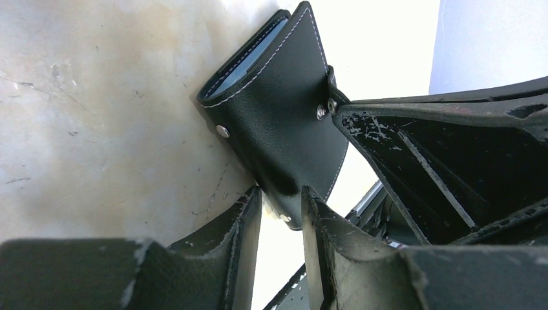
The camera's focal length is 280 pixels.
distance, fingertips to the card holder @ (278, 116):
4 cm
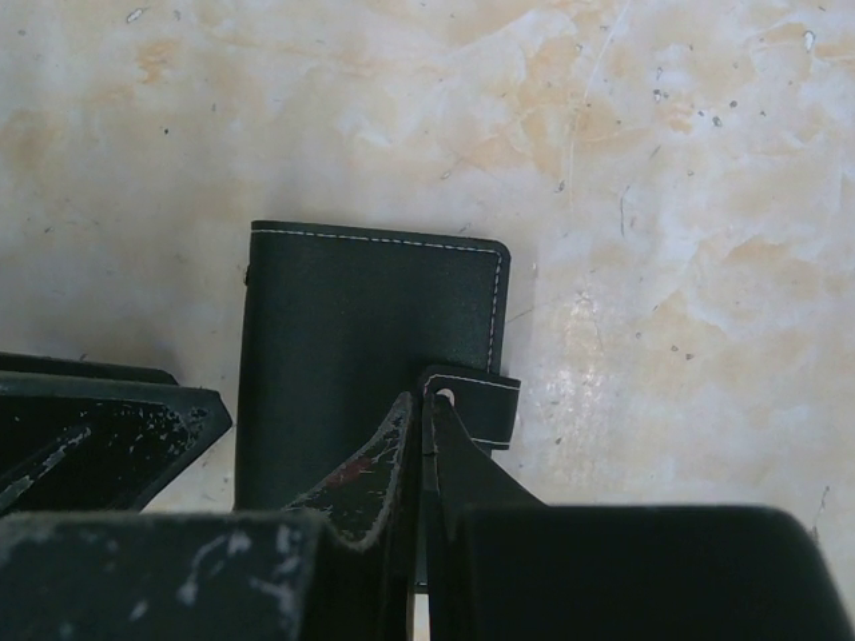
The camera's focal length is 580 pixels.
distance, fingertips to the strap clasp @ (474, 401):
3 cm
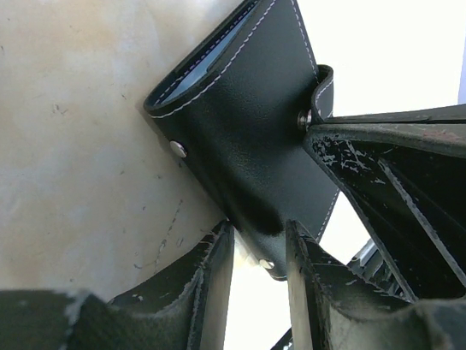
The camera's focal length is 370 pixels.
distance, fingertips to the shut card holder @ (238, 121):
5 cm
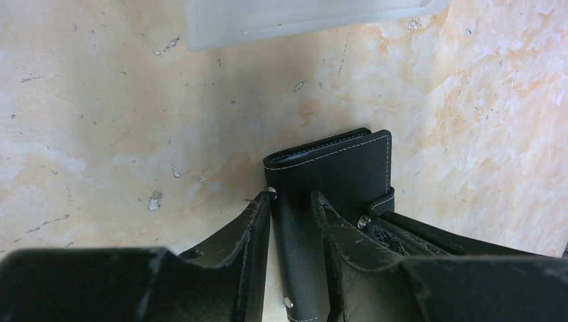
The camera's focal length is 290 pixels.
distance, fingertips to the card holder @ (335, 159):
3 cm
